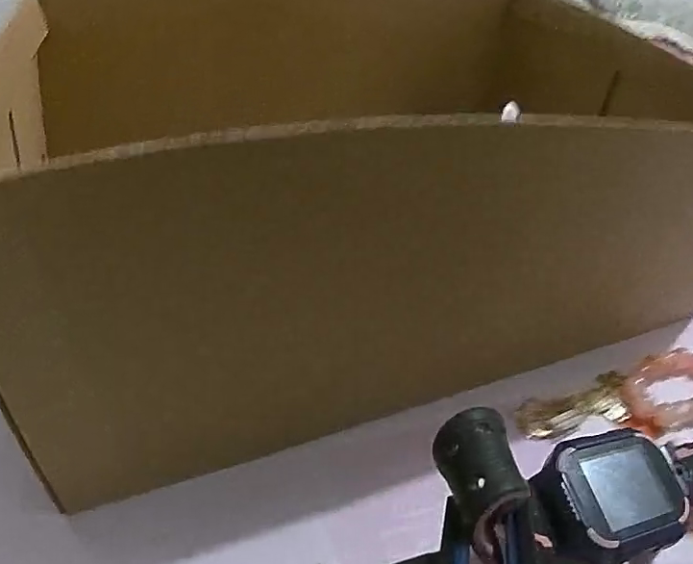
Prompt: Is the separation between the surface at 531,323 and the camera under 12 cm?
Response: no

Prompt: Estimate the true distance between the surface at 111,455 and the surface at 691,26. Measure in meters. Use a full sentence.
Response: Going straight from the surface at 111,455 to the surface at 691,26 covers 0.988 m.

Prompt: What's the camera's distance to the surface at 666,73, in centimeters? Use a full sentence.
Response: The z-distance from the camera to the surface at 666,73 is 25.7 cm.

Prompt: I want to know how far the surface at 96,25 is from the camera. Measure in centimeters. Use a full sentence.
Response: The surface at 96,25 lies at roughly 26.9 cm from the camera.

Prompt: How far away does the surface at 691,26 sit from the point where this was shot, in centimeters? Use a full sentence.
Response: In camera coordinates, the surface at 691,26 has a depth of 77.8 cm.

